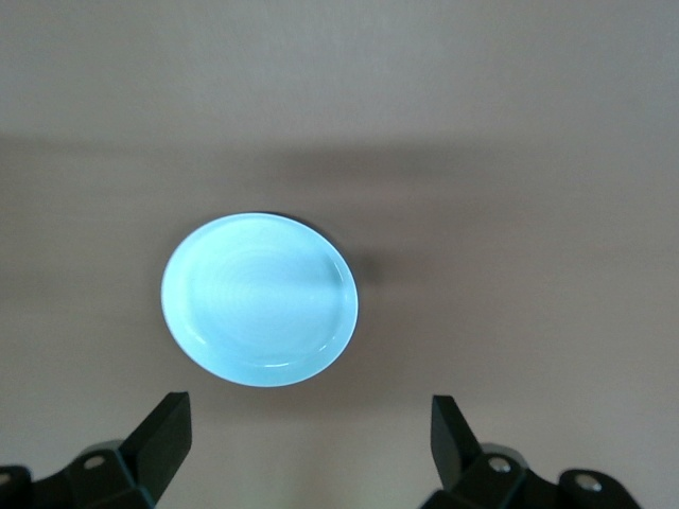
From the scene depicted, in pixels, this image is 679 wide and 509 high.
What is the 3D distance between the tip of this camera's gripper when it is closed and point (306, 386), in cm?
30.0

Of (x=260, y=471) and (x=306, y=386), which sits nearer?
(x=306, y=386)

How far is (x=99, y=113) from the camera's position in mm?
350

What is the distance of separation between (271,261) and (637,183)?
0.349 meters

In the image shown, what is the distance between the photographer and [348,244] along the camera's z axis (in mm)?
394

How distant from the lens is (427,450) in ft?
1.580

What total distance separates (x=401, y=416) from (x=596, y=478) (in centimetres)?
39.2

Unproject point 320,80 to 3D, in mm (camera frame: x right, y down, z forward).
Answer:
(-18, -148, 343)

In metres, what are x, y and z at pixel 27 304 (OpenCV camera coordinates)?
(-0.319, 0.049, 0.411)

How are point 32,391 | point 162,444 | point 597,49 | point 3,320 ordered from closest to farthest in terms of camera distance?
point 162,444
point 597,49
point 3,320
point 32,391

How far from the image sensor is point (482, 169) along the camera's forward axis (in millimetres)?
370

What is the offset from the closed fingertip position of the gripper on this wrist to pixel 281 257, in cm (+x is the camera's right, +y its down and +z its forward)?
(-4.7, -5.9, 23.2)

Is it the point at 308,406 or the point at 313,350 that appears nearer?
the point at 313,350

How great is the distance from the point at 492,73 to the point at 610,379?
35.3cm

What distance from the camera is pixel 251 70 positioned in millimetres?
339

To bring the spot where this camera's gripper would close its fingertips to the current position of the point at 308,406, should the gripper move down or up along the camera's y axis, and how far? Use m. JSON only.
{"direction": "down", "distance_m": 0.109}

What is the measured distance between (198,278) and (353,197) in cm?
17.0

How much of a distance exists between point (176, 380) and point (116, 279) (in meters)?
0.127

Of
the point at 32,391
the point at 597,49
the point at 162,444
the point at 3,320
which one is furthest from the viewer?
the point at 32,391

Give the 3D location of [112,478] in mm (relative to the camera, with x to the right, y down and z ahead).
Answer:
(-57, 55, 100)

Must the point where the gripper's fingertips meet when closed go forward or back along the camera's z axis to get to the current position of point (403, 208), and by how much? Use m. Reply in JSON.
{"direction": "forward", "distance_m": 0.218}

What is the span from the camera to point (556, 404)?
46.1 cm

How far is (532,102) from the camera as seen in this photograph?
351mm

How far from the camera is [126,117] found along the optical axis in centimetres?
35.1

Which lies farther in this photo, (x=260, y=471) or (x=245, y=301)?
(x=260, y=471)

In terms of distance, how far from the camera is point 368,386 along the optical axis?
1.479 feet

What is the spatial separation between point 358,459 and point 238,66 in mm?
440
